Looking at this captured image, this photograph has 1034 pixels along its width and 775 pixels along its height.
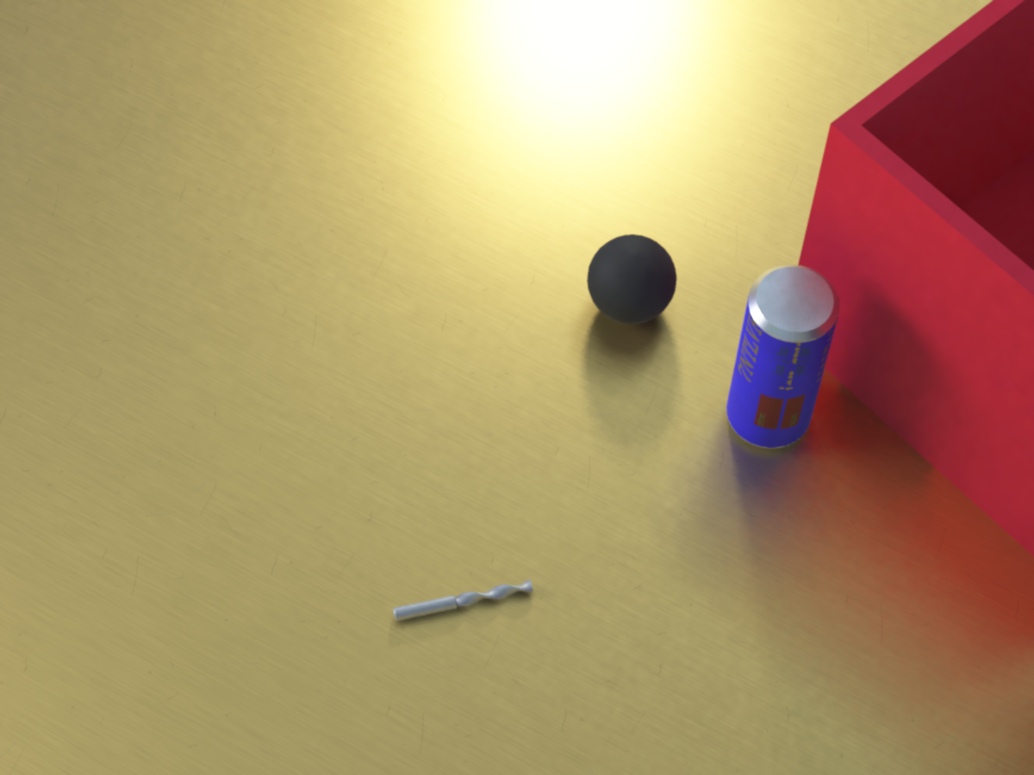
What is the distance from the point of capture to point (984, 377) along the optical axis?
137.3 cm

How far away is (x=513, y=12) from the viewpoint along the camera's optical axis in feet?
5.433

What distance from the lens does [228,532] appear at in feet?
4.743

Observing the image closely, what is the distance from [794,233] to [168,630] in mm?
485

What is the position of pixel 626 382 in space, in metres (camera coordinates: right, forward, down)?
(0.069, 1.507, -0.003)

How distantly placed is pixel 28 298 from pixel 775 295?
1.587 feet

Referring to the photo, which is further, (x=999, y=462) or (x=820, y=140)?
(x=820, y=140)

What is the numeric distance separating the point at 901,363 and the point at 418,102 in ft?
1.279

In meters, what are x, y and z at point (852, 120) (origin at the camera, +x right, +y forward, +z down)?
(0.188, 1.341, -0.150)

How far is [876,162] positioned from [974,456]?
0.212 metres

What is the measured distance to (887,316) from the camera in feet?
4.647

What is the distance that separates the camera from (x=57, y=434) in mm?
1477

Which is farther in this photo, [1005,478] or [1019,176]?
[1019,176]

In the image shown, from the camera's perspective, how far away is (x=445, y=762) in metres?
1.374

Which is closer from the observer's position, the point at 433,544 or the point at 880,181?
the point at 880,181

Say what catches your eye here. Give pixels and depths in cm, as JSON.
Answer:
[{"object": "can", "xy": [781, 355], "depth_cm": 138.6}]

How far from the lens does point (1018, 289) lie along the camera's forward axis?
129.2cm

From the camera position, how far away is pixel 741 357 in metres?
1.424
